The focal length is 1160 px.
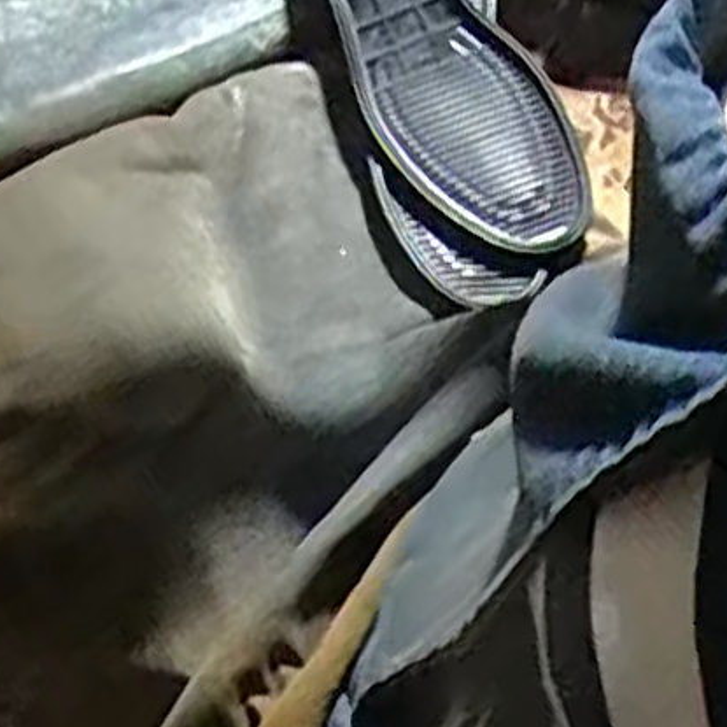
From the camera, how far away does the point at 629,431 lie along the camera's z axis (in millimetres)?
255

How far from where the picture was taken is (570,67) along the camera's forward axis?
18.75 inches

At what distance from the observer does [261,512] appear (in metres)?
0.502

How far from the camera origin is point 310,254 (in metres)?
0.647

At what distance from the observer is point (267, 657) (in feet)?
1.466

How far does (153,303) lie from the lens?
575 mm

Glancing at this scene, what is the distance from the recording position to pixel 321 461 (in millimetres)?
538

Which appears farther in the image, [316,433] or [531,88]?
[531,88]

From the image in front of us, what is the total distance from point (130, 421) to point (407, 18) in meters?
0.297

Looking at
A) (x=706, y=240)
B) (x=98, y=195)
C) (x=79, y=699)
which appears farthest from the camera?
(x=98, y=195)

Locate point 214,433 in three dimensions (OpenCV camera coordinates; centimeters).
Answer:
(-6.9, 3.2, 54.2)

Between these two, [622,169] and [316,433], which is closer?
[316,433]

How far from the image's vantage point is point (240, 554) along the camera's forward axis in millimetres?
482

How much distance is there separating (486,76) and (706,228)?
1.421 feet

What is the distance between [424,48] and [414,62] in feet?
0.034

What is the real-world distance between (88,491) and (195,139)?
0.237 m

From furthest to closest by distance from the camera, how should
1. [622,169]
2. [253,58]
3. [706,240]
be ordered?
1. [622,169]
2. [253,58]
3. [706,240]

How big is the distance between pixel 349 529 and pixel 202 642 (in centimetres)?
7.2

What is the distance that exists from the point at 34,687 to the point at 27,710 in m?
0.017

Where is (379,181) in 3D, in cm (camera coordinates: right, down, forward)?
(0.9, -10.4, 66.2)

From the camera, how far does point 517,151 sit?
65.2 centimetres

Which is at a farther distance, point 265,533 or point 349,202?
point 349,202

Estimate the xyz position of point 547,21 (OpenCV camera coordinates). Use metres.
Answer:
(0.075, -0.139, 0.469)
